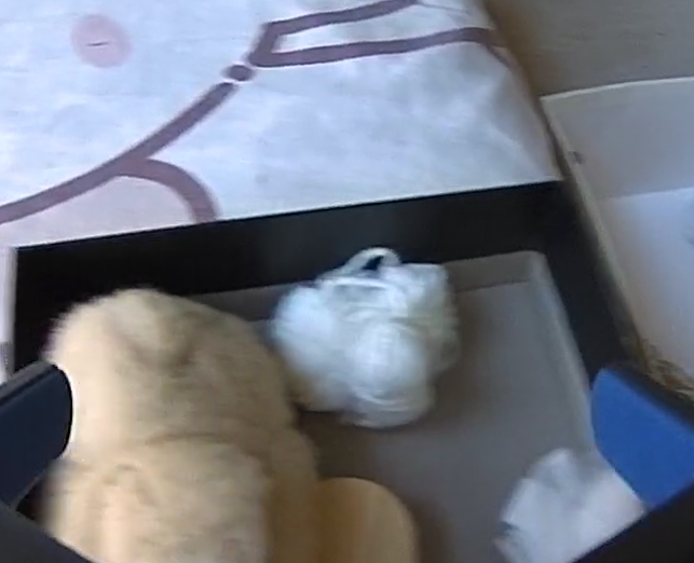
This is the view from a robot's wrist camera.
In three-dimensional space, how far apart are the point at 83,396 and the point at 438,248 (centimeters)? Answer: 14.4 centimeters.
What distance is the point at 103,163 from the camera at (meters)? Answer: 0.364 meters.
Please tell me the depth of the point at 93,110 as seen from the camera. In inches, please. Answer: 15.0 inches.
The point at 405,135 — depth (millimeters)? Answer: 379 millimeters.
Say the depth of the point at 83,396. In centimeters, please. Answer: 22.9 centimeters.
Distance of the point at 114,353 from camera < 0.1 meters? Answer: No.
